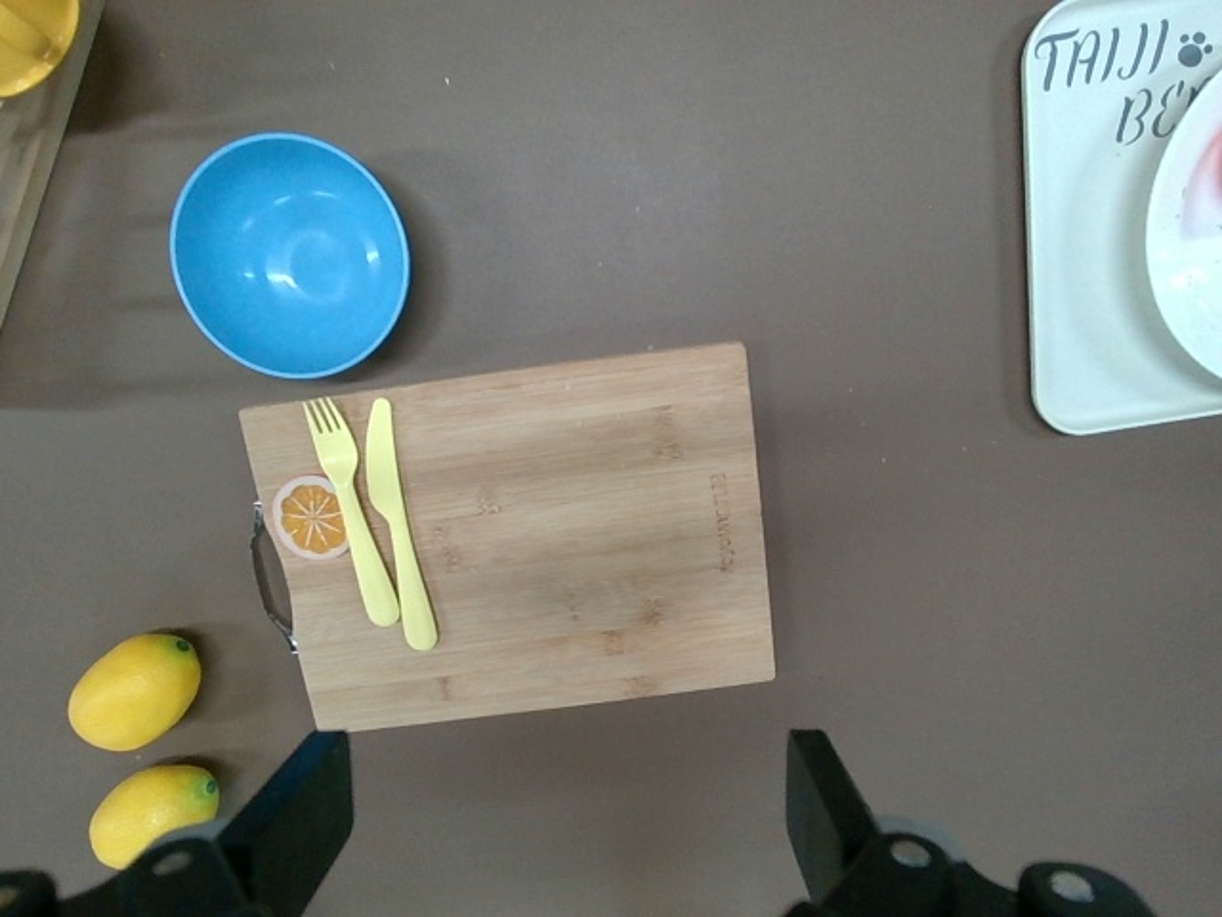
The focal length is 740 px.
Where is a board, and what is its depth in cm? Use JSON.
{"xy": [575, 537], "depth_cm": 49.5}
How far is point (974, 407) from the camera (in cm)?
48.9
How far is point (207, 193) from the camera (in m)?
0.41
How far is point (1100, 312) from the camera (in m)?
0.47
